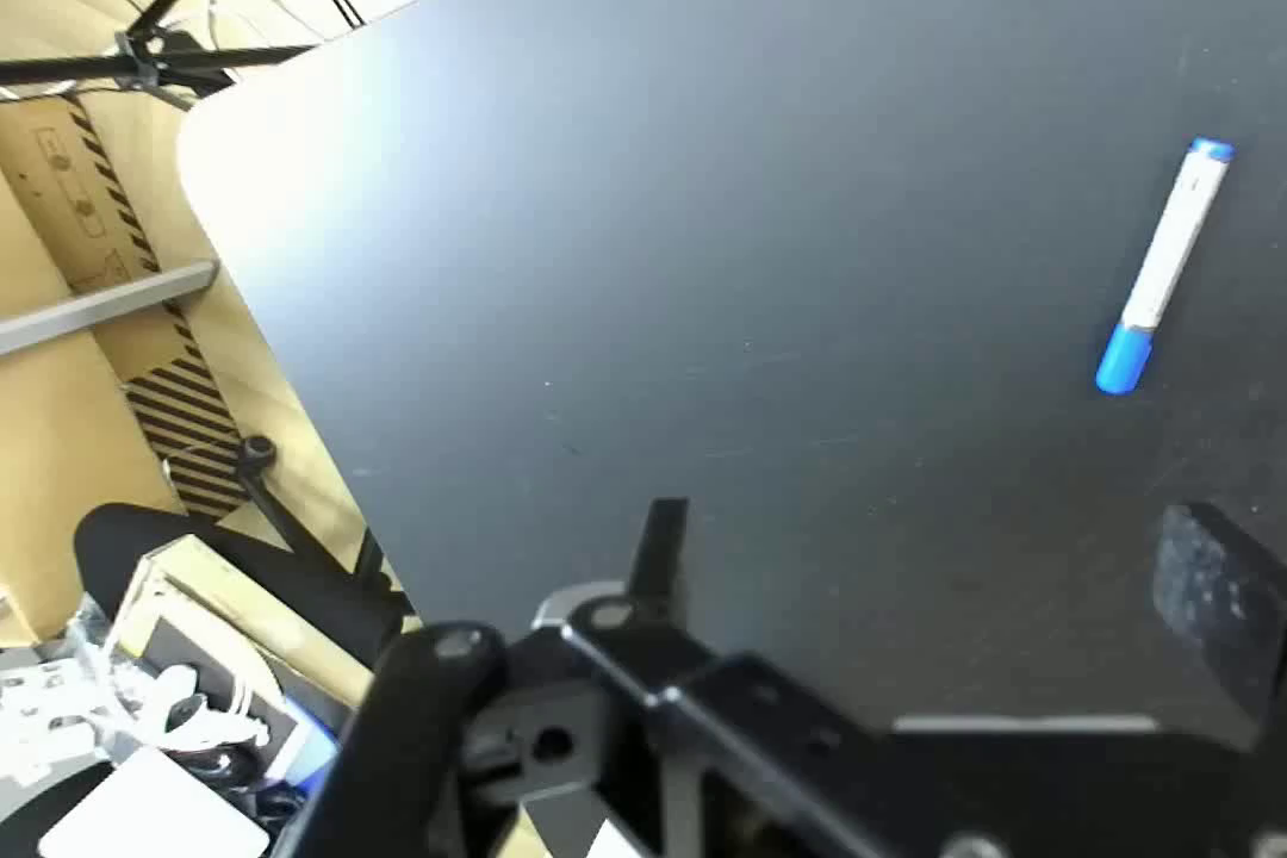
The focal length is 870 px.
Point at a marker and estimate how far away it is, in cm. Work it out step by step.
Position in the image: (1172, 255)
Edge pixels: (1109, 394), (1215, 140)
Size in pixels = √((1215 − 1109)² + (394 − 140)²) = 275 px
True size ≈ 13.3 cm
Distance from the camera = focal length × true size / size in pixels = 870 × 13.3 / 275 = 42.1 cm
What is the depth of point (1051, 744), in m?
0.095
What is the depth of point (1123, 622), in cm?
54.7
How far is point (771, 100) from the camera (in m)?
0.453
